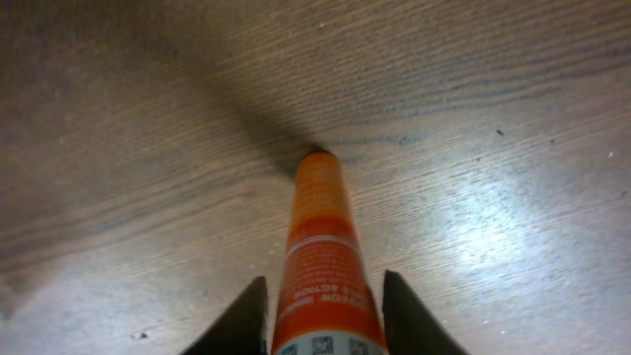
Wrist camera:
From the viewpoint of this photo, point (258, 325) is 7.7 cm away.
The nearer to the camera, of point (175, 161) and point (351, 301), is point (351, 301).
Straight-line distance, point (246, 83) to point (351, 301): 12.6 cm.
